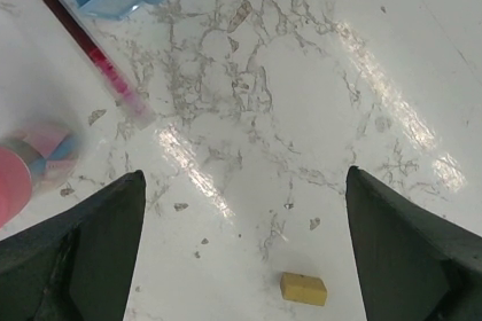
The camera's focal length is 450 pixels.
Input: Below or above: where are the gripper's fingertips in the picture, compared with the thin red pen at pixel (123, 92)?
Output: below
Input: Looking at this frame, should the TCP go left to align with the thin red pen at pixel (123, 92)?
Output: yes
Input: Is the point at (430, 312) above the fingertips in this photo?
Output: no
